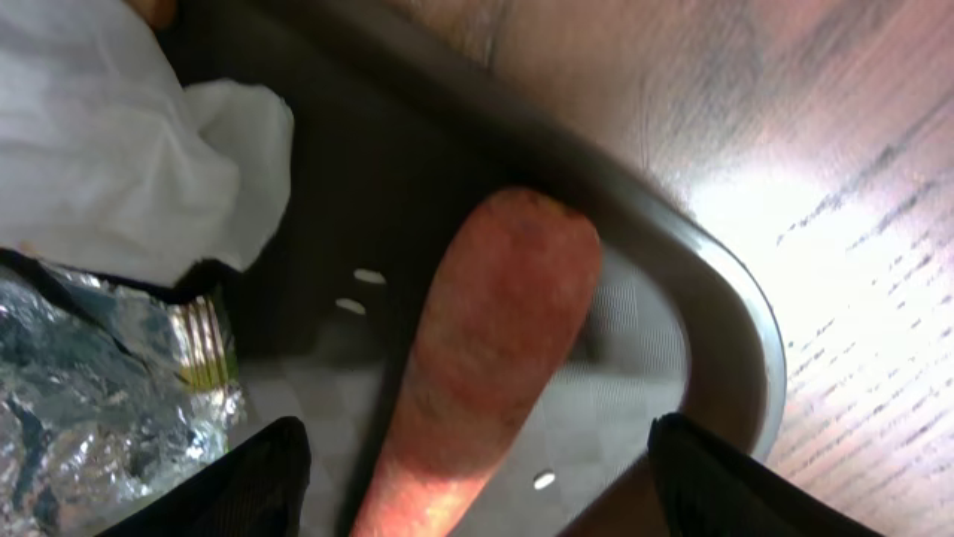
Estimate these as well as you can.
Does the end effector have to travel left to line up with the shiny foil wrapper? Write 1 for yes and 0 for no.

1

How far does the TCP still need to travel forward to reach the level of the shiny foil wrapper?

0.021 m.

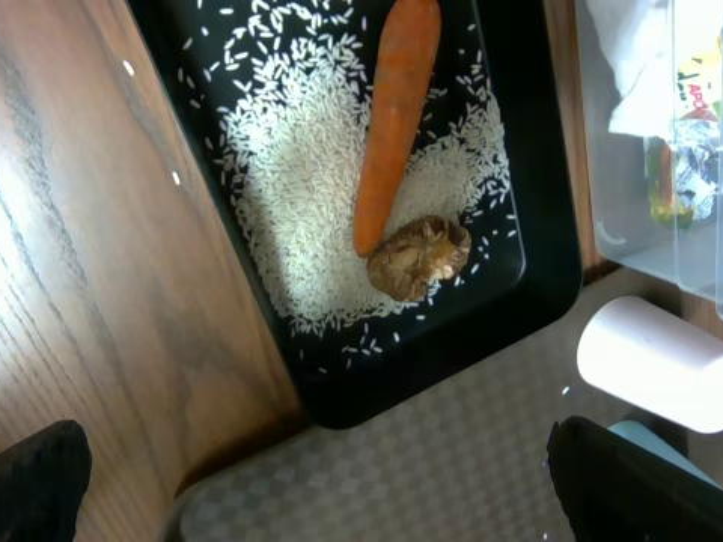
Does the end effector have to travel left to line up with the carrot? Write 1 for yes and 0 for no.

0

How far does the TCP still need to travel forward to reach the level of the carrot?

0.192 m.

